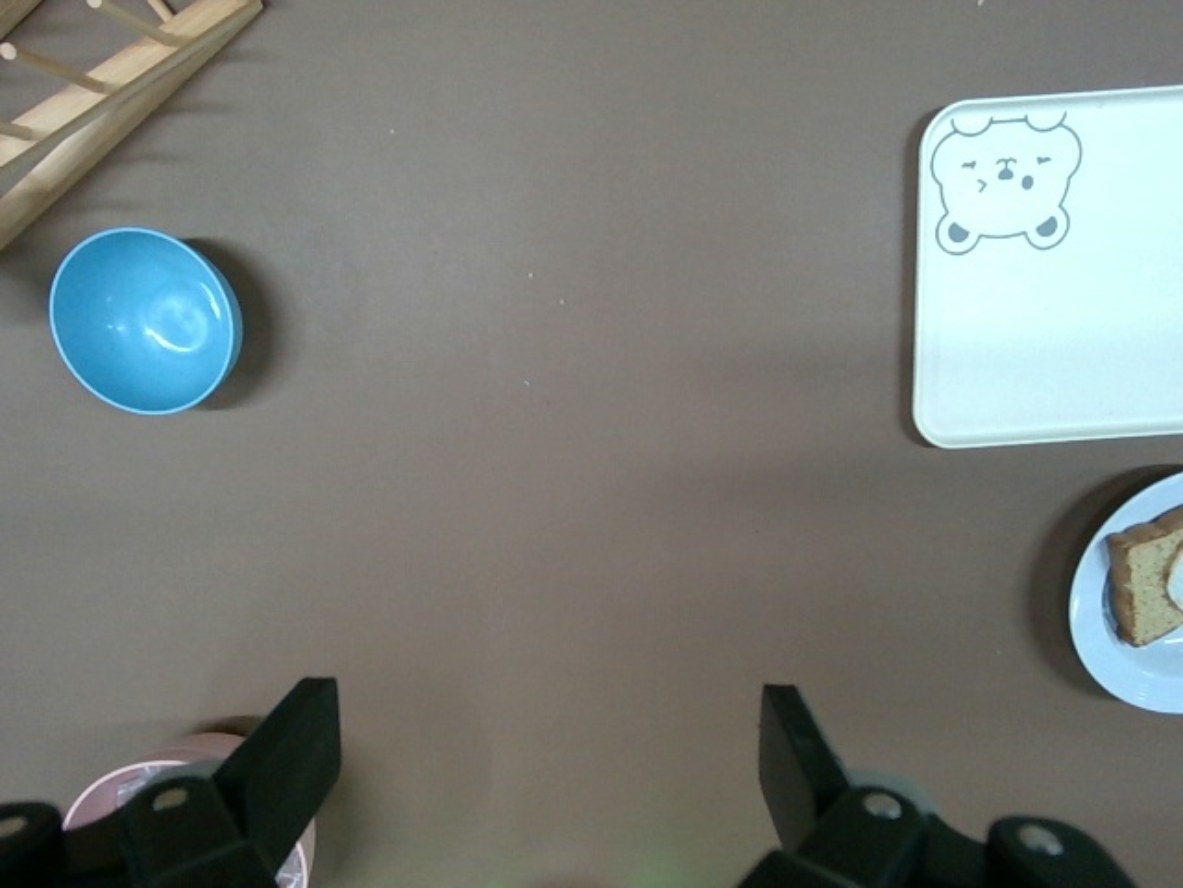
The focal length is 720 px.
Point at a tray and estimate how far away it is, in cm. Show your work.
Location: (1048, 204)
Edges: (1048, 97), (1048, 441)
Size in pixels = 441 - 97 = 344 px
Actual size: about 27.0 cm
Distance from the camera = focal length * actual size / size in pixels = 720 * 27.0 / 344 = 56.5 cm
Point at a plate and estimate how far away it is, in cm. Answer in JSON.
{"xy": [1143, 676], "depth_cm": 61.6}
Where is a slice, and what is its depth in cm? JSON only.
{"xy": [1143, 554], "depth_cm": 57.1}
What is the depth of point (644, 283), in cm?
57.2
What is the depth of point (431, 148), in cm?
55.2
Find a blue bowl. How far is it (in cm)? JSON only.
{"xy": [145, 319], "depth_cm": 56.2}
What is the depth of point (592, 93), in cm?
54.4
